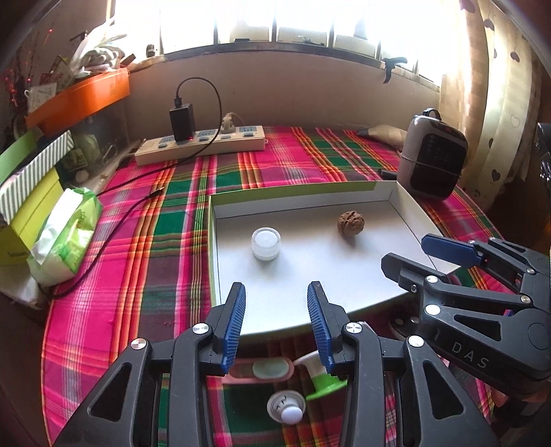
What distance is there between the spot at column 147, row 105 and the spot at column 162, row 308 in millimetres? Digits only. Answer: 497
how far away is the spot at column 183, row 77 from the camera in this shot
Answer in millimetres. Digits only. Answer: 365
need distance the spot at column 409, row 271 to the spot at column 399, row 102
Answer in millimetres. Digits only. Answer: 583
